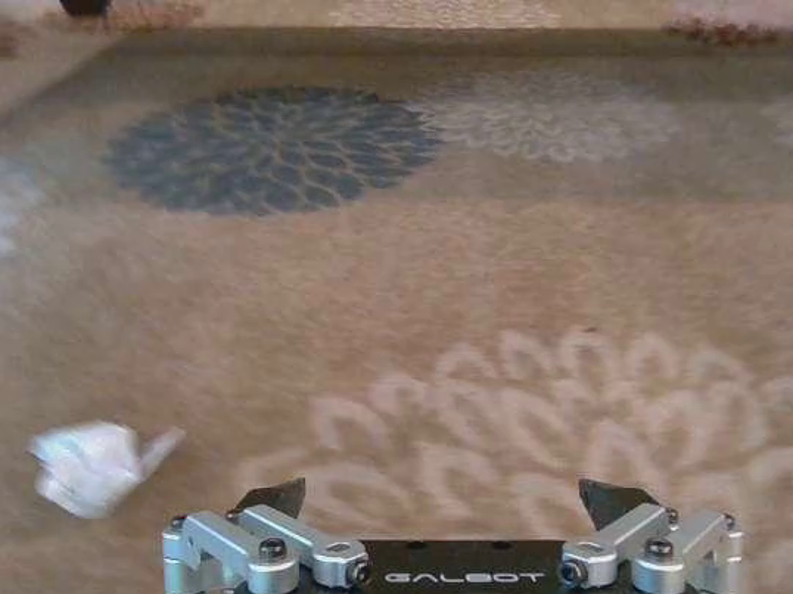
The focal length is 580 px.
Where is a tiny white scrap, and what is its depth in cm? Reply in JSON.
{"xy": [92, 465], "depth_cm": 29.4}
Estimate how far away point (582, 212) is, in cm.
54.4
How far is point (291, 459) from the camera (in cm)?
32.9
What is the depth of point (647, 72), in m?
0.878
